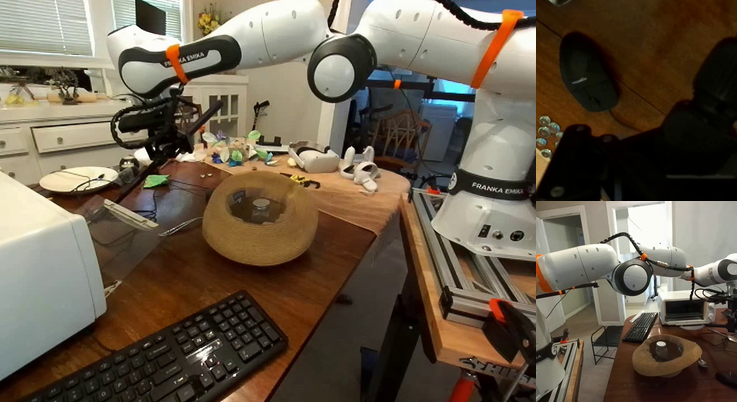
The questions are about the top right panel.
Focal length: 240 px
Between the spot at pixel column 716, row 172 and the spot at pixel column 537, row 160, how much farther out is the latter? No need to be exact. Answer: By about 13 inches.
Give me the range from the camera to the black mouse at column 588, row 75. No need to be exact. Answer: It's roughly 11 inches from the lens.
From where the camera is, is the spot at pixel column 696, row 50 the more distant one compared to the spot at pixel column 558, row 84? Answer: No.
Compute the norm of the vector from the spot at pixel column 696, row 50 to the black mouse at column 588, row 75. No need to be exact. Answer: Looks like 5 inches.
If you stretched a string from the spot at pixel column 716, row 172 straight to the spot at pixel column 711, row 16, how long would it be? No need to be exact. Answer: Somewhere around 8 inches.
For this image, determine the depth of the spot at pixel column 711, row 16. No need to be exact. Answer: The camera is 10 inches from the spot at pixel column 711, row 16.
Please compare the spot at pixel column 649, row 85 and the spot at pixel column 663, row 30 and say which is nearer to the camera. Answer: Going with the spot at pixel column 663, row 30.
